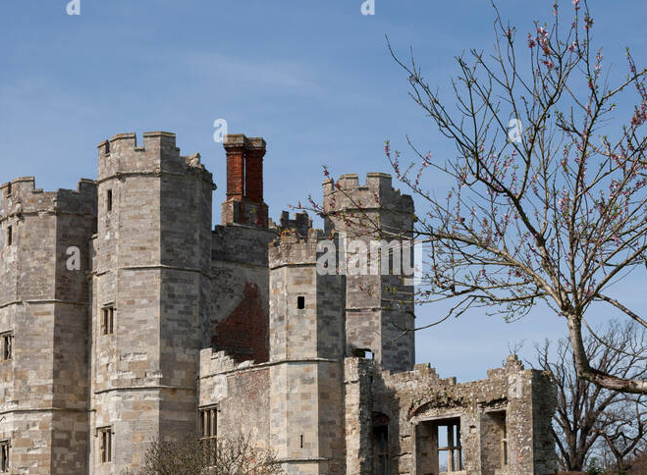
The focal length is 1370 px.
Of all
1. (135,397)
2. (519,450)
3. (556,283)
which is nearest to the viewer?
(556,283)

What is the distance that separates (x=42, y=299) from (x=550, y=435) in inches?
757

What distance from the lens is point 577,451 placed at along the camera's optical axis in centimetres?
5825

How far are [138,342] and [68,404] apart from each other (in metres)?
5.05

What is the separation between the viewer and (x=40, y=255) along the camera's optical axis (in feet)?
154

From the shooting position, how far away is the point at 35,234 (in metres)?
47.2

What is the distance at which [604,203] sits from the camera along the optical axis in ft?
47.5

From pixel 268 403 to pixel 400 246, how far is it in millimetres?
24347

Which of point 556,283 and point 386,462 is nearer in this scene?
point 556,283

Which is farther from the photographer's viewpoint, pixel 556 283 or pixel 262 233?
pixel 262 233

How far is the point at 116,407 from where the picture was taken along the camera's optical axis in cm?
4247

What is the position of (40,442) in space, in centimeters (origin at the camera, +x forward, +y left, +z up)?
(4537, 934, -677)

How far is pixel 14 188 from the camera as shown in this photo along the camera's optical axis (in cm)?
4793

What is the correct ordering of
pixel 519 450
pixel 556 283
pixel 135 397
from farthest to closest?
pixel 135 397 → pixel 519 450 → pixel 556 283

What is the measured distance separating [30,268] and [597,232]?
34.9m

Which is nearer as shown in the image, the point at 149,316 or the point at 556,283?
the point at 556,283

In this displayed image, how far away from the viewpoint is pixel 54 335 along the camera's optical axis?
46.0m

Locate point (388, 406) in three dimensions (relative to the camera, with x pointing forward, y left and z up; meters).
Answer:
(39.11, -1.86, -4.86)

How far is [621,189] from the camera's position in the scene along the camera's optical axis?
1449 centimetres

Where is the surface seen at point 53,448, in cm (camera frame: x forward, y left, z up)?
(4525, 890, -698)

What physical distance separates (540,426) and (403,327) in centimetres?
1372

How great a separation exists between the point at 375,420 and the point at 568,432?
21424mm

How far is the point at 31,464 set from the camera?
45186 millimetres
